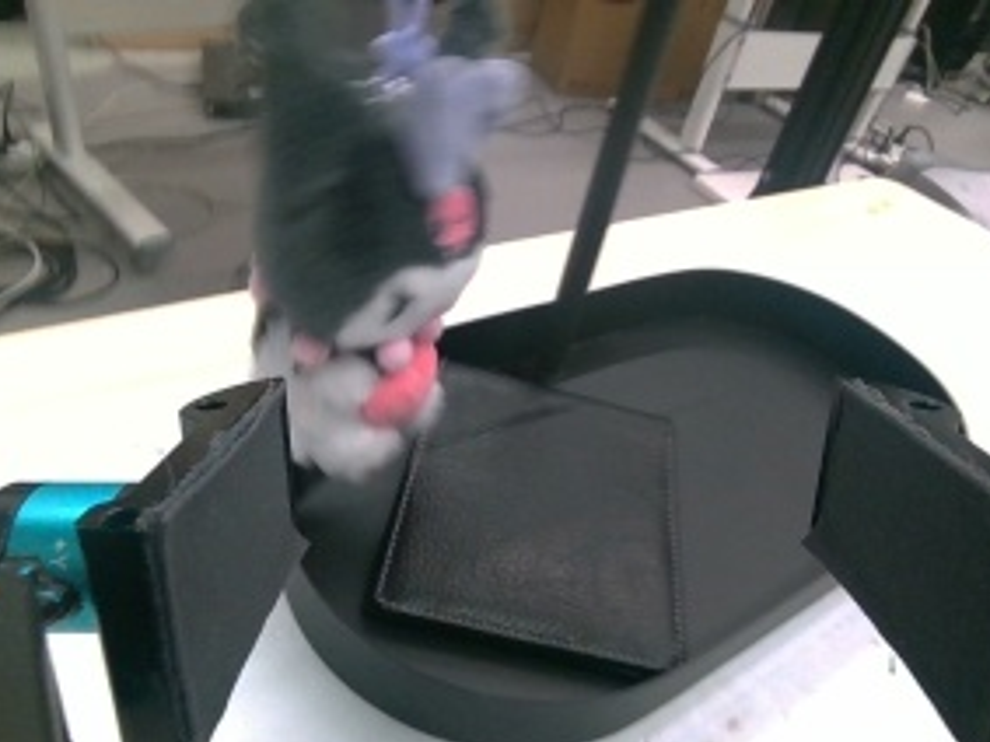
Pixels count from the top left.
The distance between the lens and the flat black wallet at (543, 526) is 25.0 centimetres.
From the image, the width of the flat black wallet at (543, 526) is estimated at 9.0 centimetres.
